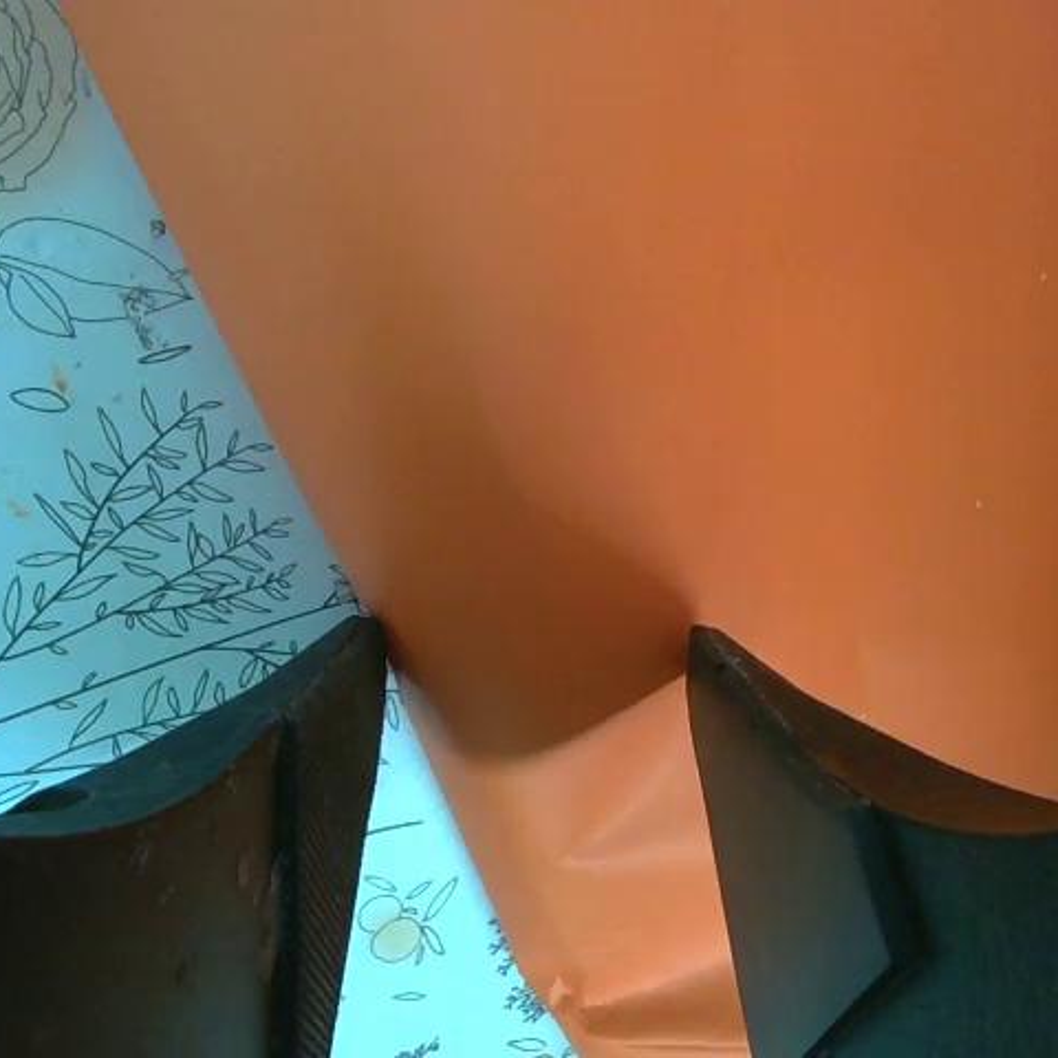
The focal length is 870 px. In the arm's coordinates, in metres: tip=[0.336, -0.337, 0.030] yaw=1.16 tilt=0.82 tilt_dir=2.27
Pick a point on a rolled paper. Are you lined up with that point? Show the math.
Rolled paper: at (757, 331)
Where the gripper would land if it went straight down: (519, 630)
Offset right in the image ≈ 0.043 m
Offset up in the image ≈ 0.054 m
Image right, in the arm's axes = (cos(yaw), sin(yaw)) = (cos(1.16), sin(1.16)) = (0.399, 0.917)
Image up, in the arm's axes = (-sin(yaw), cos(yaw)) = (-0.917, 0.399)
Move = offset right × image right + offset up × image up = 0.043 × (0.399, 0.917) + 0.054 × (-0.917, 0.399) = (-0.032, 0.061) m
Target = tip + move = (0.336, -0.337) + (-0.032, 0.061) = (0.304, -0.276) m
Length of the move = √((-0.032)² + 0.061²) = 0.069 m
Lined up (within 0.02 m)? 0.069 ≥ 0.02, so no
